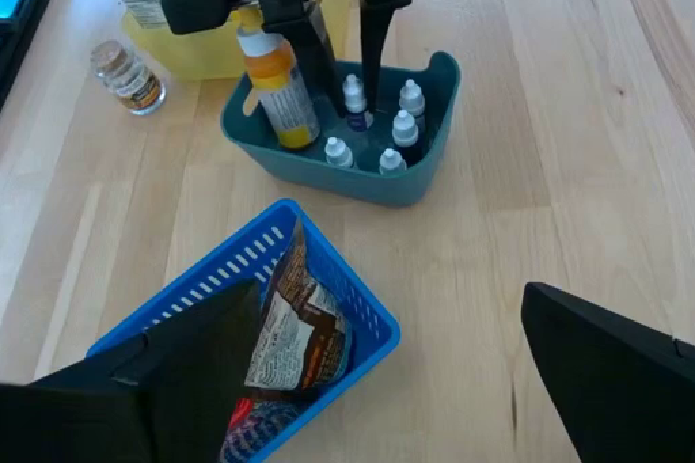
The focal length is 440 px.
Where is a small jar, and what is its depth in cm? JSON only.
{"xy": [128, 75], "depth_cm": 38.4}
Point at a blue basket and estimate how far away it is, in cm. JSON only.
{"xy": [316, 329], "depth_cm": 24.1}
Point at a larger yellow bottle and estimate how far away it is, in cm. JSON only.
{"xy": [273, 86], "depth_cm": 29.9}
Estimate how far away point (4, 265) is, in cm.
37.4
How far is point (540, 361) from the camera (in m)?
0.097
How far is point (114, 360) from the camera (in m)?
0.065
